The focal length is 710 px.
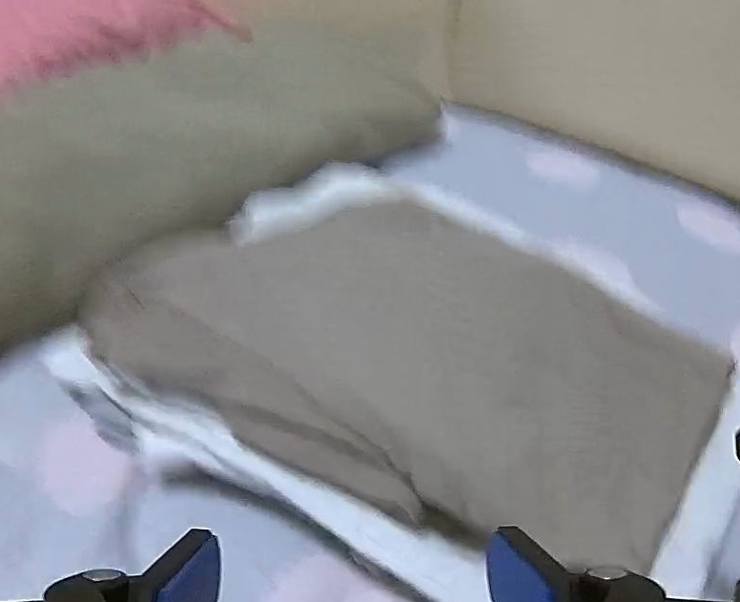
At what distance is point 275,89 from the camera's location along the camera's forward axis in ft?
1.563

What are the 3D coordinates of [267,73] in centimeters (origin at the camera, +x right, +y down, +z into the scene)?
(-7.3, -16.4, 49.4)

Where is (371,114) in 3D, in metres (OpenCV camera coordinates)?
(0.001, -0.129, 0.485)

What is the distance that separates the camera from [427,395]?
0.266 metres

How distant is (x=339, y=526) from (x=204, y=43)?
1.371 ft

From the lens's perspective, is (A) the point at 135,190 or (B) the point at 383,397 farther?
(A) the point at 135,190

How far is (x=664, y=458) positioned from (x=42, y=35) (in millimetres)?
657

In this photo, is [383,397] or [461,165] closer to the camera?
[383,397]

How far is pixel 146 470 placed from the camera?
279 millimetres

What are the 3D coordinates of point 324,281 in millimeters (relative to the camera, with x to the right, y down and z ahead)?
(-20, -9, 319)

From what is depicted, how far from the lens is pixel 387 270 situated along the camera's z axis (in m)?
0.330

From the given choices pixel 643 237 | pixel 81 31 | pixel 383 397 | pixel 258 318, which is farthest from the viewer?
pixel 81 31

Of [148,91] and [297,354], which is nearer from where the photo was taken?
[297,354]

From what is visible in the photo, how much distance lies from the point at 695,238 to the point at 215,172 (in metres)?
0.353

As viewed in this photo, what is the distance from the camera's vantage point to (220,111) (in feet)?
1.424

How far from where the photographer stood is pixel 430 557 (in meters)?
0.239

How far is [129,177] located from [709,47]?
546 millimetres

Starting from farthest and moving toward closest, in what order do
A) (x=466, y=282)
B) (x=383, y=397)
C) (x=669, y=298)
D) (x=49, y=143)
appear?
1. (x=669, y=298)
2. (x=49, y=143)
3. (x=466, y=282)
4. (x=383, y=397)

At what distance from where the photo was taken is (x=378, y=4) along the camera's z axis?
77.9 cm

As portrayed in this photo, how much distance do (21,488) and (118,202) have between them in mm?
161

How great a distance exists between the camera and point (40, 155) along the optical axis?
1.191 ft

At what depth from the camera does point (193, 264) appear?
32.8 cm

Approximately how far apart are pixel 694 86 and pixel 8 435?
25.70 inches
